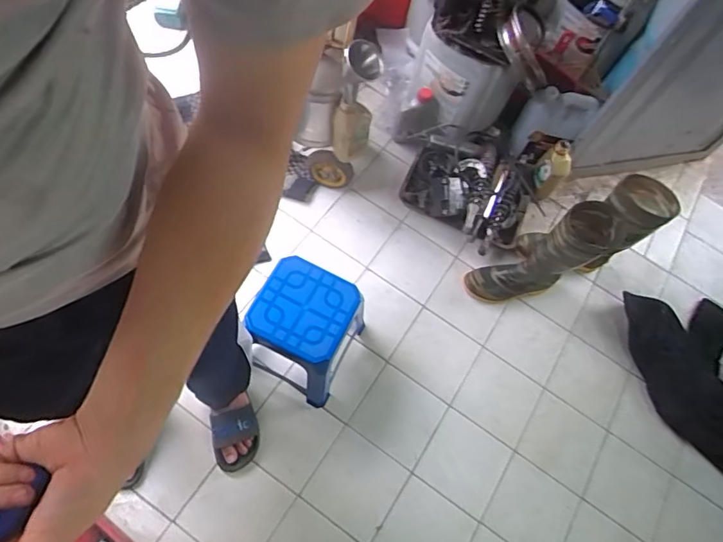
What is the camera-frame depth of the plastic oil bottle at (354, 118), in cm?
132.7
